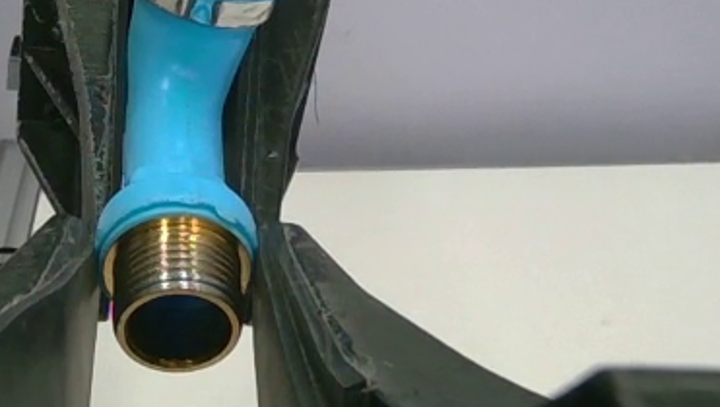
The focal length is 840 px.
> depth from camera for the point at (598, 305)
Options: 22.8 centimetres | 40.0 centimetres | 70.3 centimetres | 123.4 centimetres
70.3 centimetres
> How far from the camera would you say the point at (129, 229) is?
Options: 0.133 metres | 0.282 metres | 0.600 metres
0.133 metres
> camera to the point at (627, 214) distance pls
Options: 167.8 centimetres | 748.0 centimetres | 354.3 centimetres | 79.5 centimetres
79.5 centimetres
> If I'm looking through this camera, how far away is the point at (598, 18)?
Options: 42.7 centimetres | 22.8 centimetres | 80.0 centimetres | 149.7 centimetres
80.0 centimetres
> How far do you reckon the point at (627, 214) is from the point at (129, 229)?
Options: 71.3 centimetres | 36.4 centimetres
71.3 centimetres
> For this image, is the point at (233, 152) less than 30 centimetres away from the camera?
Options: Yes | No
Yes
